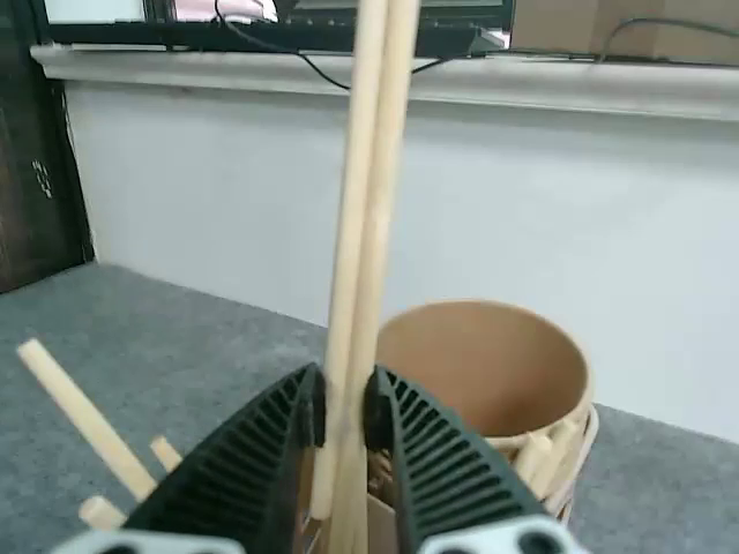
Based on this photo, what's the distance between the point at <425, 105> and the point at <525, 54>, in mm?
89

Work out how far the point at <129, 89> is from the point at <297, 242>. Give it in mm.
262

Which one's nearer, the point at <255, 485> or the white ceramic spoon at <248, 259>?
No white ceramic spoon in this image.

What's the straight distance from the pale wall at <172, 185> over to the point at <440, 294>, in mm?
342

For this photo, is the point at <203, 67> or the chopsticks at <367, 207> closer to the camera?
chopsticks at <367, 207>

